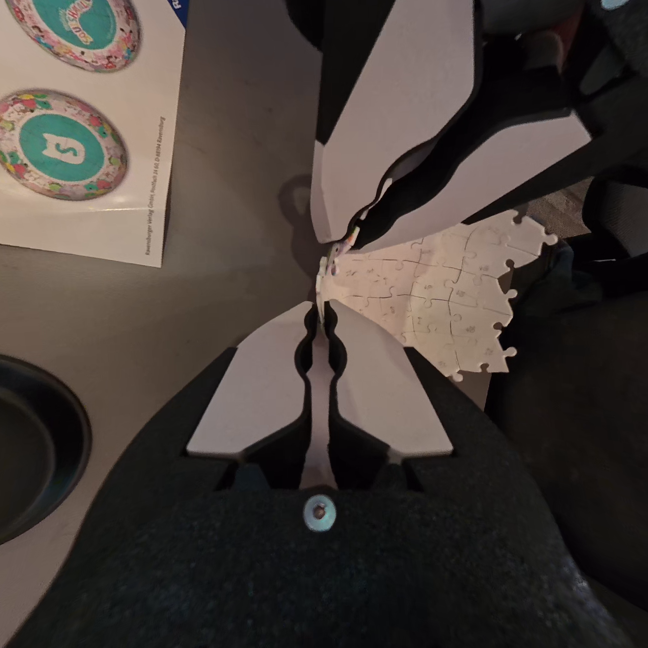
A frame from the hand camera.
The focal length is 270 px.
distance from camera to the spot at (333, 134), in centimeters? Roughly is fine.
Approx. 8 cm

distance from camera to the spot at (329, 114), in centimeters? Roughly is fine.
Approx. 7 cm

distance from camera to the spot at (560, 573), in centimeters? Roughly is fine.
Approx. 5 cm

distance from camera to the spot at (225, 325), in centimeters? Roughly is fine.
Approx. 16 cm

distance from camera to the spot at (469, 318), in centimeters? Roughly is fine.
Approx. 18 cm

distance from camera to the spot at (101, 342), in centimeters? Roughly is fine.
Approx. 13 cm

